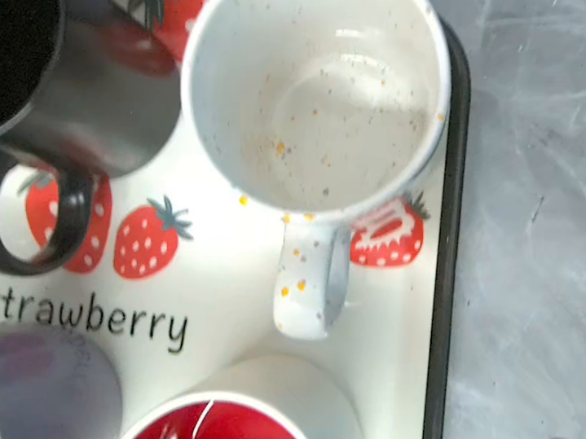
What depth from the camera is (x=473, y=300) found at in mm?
254

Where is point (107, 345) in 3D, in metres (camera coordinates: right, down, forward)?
(-0.087, 0.056, 0.292)

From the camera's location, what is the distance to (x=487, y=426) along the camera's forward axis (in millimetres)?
250

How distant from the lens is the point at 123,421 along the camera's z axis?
287 mm

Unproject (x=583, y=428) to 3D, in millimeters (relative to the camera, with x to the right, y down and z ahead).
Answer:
(131, 87, 240)

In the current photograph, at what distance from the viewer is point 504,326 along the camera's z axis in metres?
0.250

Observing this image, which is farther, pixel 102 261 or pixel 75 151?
pixel 102 261

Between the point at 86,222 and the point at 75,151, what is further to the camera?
the point at 86,222

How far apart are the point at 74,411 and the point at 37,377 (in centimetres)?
2.5

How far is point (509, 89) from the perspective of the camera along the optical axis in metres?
0.256

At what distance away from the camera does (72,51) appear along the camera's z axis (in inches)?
7.98

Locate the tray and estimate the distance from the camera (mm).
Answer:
[402, 327], 256 mm

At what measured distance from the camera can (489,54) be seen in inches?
10.20

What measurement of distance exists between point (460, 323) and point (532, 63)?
125 millimetres

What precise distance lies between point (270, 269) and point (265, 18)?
0.115m

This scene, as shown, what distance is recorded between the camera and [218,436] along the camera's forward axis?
0.267 meters

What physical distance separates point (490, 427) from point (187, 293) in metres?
0.154
